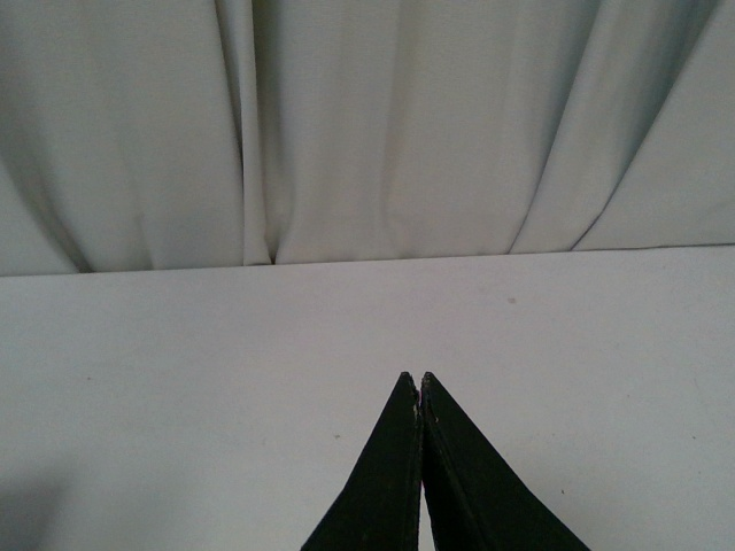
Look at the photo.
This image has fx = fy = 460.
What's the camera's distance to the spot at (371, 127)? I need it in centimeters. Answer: 44.3 centimeters
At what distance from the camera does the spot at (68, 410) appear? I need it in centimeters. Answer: 35.4 centimeters
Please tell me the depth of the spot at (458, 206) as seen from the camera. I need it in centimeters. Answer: 52.1 centimeters
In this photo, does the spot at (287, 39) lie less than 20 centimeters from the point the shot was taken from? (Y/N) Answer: N
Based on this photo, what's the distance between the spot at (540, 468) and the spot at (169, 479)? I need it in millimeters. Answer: 255 millimeters
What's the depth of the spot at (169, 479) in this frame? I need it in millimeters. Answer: 304 millimeters
